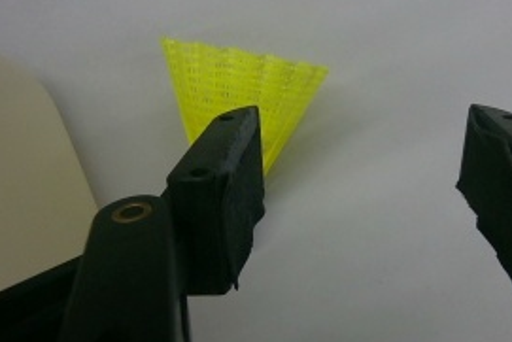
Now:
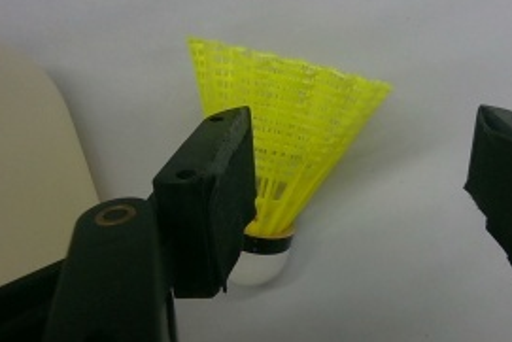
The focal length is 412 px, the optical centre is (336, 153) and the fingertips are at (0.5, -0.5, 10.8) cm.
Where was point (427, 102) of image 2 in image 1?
[363, 85]
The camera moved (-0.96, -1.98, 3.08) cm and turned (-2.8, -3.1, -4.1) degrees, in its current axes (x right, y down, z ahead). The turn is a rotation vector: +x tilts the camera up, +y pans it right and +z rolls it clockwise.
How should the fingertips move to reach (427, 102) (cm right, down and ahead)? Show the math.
In image 1: (363, 85)
Lens distortion: small
Without the rotation = (363, 85) rotated by (2.8, 3.1, 4.1) degrees = (391, 67)
Shift in x = 391 - 427 = -36 px
Pixels from centre = 391 - 336 = 55 px
Depth = (focal length × move right - pixels from centre × move ahead) / shift = (412 × (-0.96) - 55 × 3.08) / (-36) = (-395.52 - 169.4) / (-36) = -564.92 / (-36) = 15.7 cm
Right of the camera = (x - centre x) × depth / focal length = (427 - 336) × 15.7 / 412 = 3.5 cm
Down from the camera = (y - centre y) × depth / focal length = (102 - 153) × 15.7 / 412 = -1.9 cm
Offset = (right, down, depth) - fingertips = (3.5, -1.9, 15.7) - (0.5, -0.5, 10.8) = (3.0, -1.4, 4.9) cm
Between the fingers? no
